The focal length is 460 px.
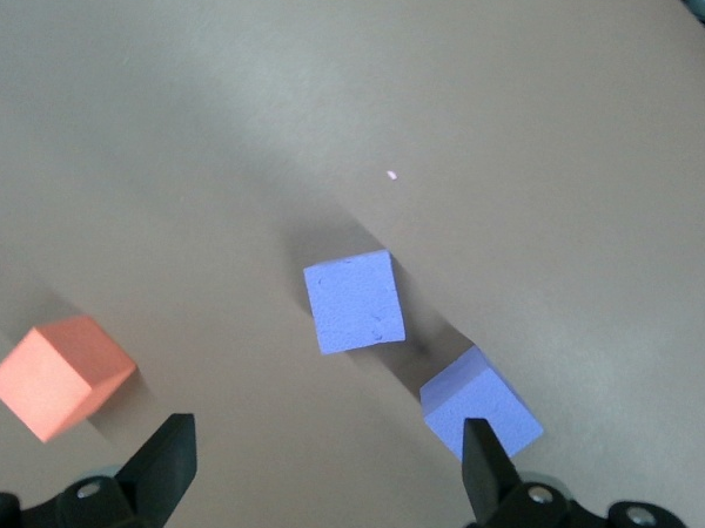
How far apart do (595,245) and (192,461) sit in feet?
1.06

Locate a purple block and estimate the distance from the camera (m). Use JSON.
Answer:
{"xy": [481, 401], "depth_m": 0.305}

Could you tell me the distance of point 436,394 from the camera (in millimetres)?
330

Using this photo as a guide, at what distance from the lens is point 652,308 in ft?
1.14

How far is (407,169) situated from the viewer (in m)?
0.36

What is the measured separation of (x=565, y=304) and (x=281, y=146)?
25.7 cm

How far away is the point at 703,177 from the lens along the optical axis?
0.34 meters

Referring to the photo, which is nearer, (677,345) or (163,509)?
(163,509)

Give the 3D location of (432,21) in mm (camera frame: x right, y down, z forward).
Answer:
(61, -185, 346)

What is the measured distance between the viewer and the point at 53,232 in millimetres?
386

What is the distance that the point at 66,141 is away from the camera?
1.241 ft

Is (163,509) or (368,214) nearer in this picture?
(163,509)

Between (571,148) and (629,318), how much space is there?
0.461 ft

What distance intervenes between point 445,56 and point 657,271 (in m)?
0.23

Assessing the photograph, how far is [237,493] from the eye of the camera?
0.39 m

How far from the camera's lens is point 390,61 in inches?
13.83

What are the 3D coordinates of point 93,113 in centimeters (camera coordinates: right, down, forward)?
(-21.2, -12.4, 37.4)
